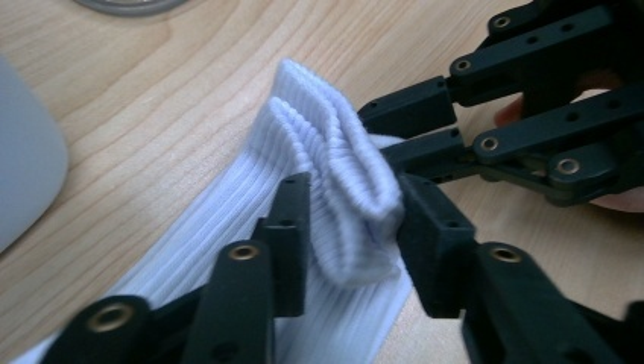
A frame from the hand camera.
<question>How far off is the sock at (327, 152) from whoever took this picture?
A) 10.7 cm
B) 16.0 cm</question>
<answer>A) 10.7 cm</answer>
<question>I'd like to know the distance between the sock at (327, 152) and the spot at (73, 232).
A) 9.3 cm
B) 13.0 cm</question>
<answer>A) 9.3 cm</answer>
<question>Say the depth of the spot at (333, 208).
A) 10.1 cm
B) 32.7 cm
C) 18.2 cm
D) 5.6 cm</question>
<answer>A) 10.1 cm</answer>
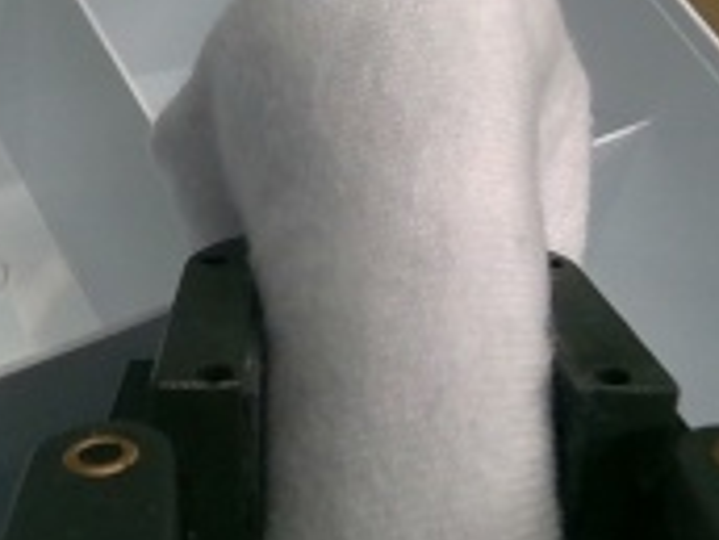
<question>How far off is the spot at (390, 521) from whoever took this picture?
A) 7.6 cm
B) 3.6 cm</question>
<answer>A) 7.6 cm</answer>
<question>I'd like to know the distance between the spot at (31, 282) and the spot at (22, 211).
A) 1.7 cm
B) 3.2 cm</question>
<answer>A) 1.7 cm</answer>
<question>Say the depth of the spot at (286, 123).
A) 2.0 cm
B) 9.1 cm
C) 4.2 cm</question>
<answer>B) 9.1 cm</answer>
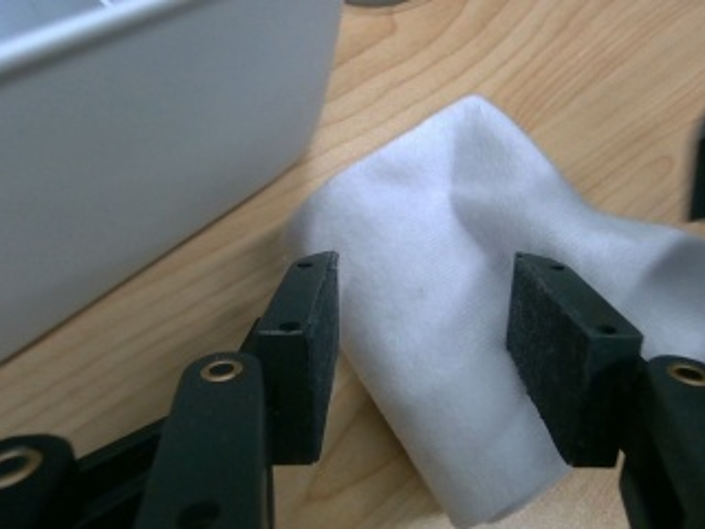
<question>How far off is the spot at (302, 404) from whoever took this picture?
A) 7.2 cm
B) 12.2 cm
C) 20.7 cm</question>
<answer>A) 7.2 cm</answer>
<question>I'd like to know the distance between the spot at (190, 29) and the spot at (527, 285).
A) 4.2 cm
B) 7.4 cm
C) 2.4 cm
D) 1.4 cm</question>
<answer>B) 7.4 cm</answer>
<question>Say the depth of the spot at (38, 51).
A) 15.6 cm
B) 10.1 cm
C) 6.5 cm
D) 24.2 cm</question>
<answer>C) 6.5 cm</answer>
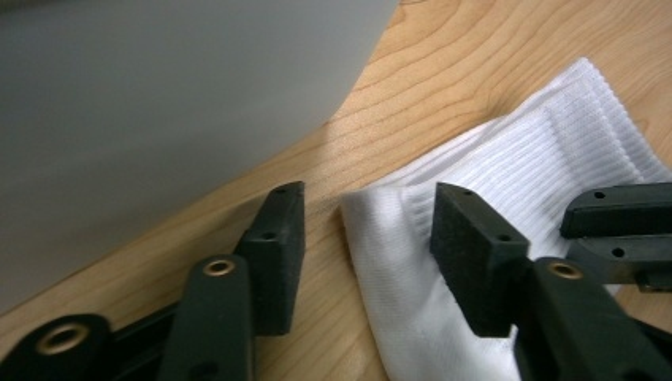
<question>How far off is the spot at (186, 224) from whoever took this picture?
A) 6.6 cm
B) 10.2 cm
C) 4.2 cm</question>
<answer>B) 10.2 cm</answer>
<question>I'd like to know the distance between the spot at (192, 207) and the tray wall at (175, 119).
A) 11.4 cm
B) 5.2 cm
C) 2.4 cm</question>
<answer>B) 5.2 cm</answer>
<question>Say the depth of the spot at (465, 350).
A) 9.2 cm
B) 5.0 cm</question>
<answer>A) 9.2 cm</answer>
